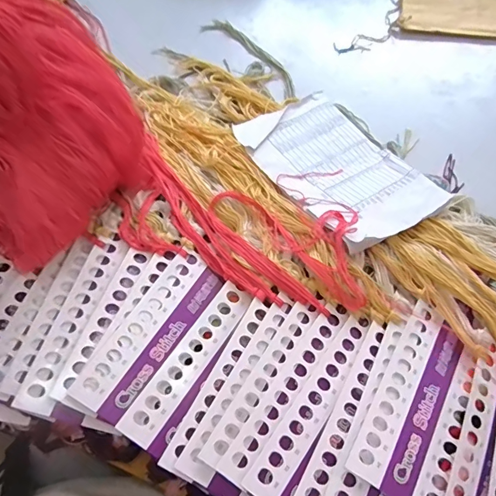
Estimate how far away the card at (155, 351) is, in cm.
35.0
